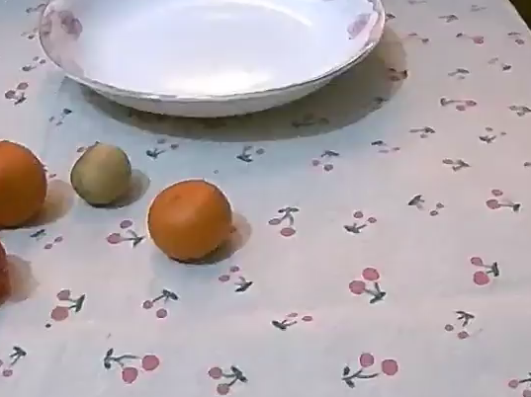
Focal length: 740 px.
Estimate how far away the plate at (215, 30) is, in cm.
37.9
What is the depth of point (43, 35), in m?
0.345
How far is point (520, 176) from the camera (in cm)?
32.2
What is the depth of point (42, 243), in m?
0.288
